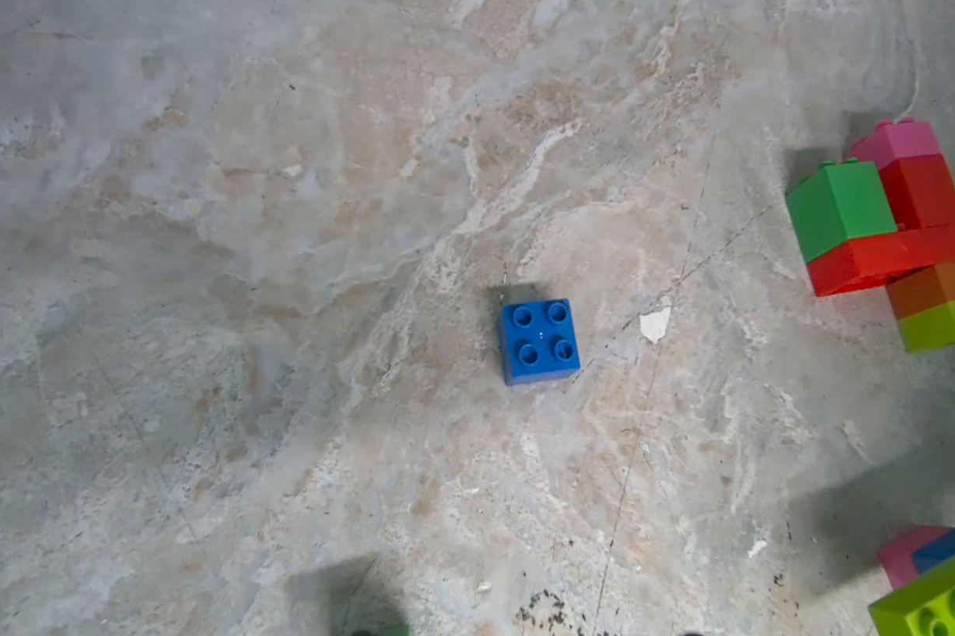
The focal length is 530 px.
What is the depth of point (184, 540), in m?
0.211
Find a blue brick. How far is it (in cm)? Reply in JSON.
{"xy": [538, 339], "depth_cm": 23.7}
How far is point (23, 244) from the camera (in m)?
0.224
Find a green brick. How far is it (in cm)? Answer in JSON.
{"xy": [841, 209], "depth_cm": 27.1}
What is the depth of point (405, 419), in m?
0.238
